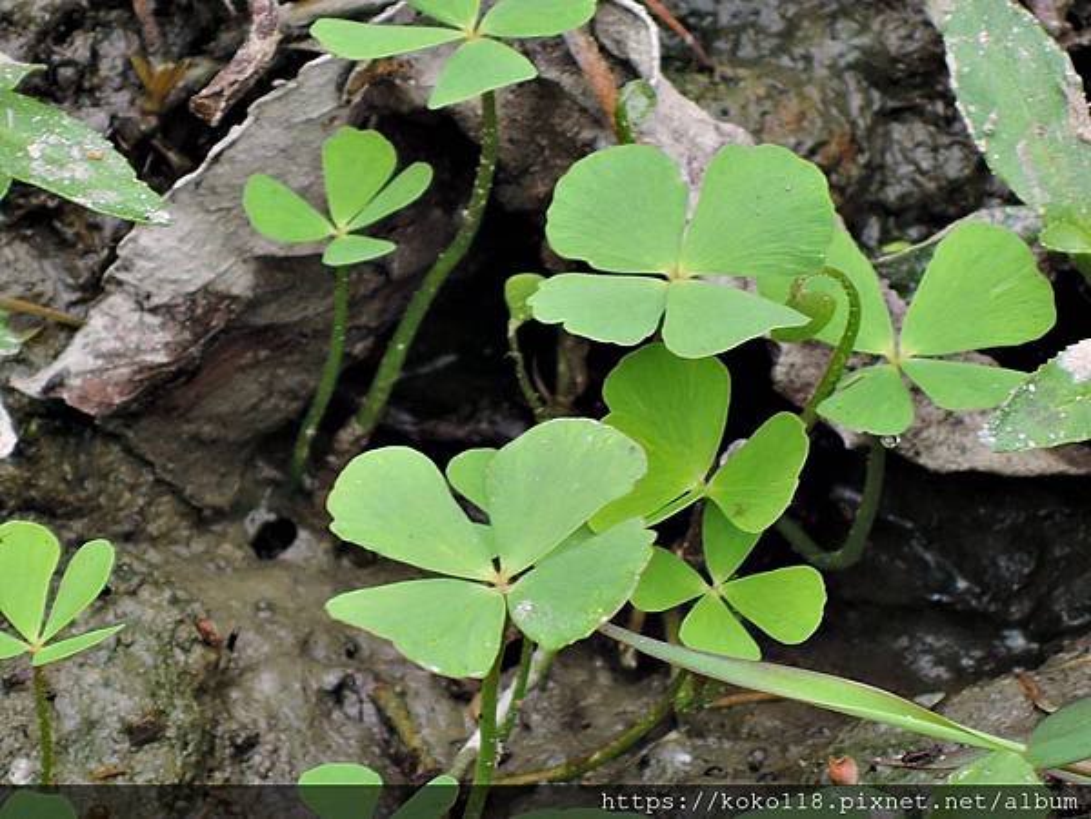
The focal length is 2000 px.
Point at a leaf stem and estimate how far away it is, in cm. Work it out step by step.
Position in the image: (433, 277)
Edge pixels: (364, 437), (495, 95)
Apparent size = √((495 − 364)² + (437 − 95)²) = 366 px
Real size ≈ 3.8 cm
Distance from the camera = focal length × real size ÷ apparent size = 2000 × 3.8 ÷ 366 = 20.8 cm
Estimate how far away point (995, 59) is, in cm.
20.0
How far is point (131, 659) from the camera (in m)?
0.19
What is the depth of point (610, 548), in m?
0.16
